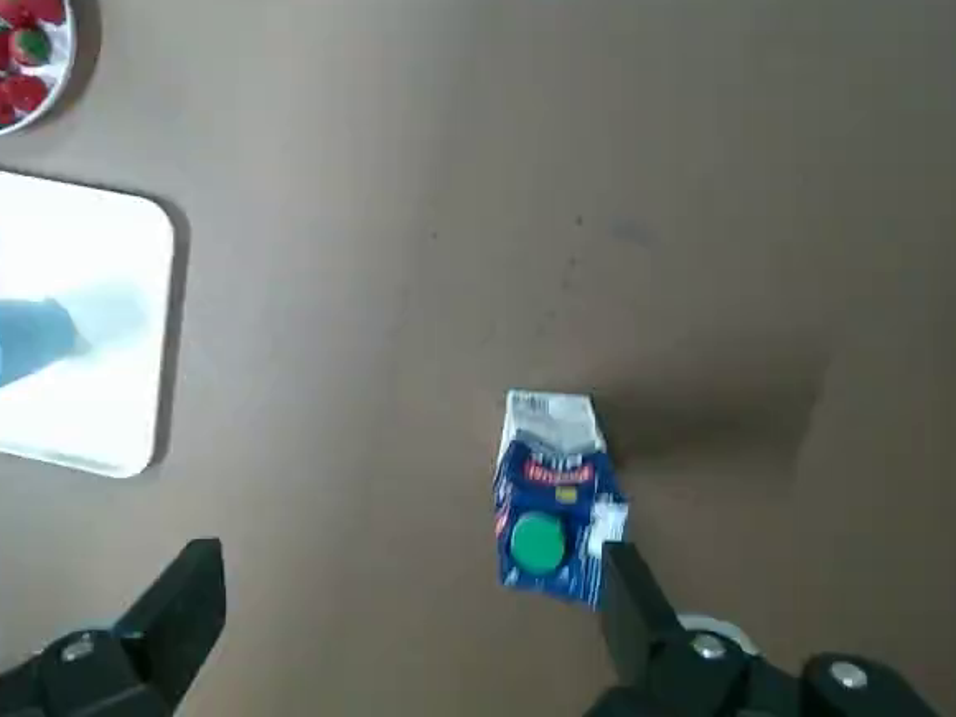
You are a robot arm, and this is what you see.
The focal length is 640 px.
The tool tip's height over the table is 40.0 cm.
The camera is 54.4 cm above the table.
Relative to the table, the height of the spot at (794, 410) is 0.0 cm.
